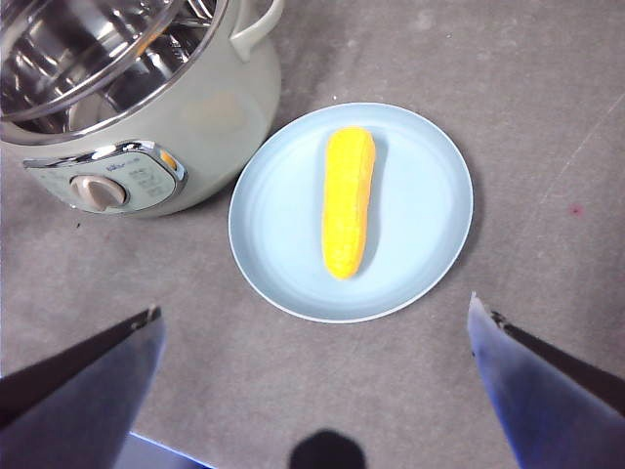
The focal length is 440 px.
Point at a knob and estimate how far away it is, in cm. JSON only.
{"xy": [101, 192], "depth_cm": 34.5}
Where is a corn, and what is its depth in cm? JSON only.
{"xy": [350, 151], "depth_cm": 35.8}
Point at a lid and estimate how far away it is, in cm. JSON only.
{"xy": [65, 48], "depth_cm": 42.1}
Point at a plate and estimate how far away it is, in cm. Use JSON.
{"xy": [422, 191], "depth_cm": 36.6}
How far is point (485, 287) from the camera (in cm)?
32.4
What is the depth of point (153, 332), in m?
0.12
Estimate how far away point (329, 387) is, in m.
0.32
